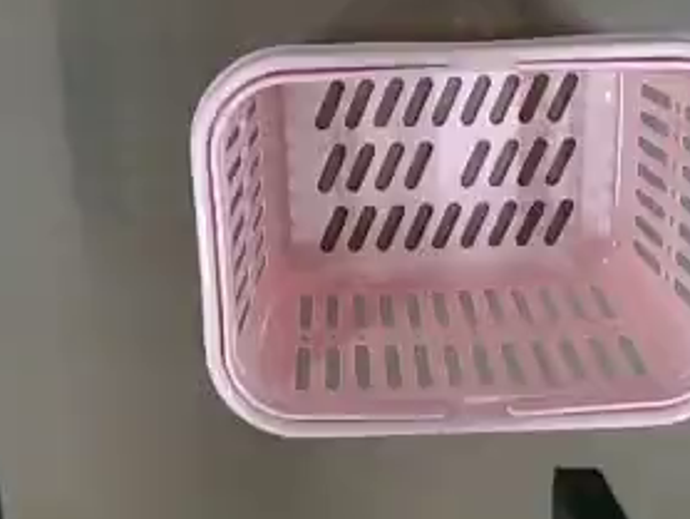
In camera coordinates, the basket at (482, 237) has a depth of 0.627 m.
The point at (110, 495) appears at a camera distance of 0.697 m.
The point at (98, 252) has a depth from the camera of 0.631 m.
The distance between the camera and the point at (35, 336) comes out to 0.653 m.
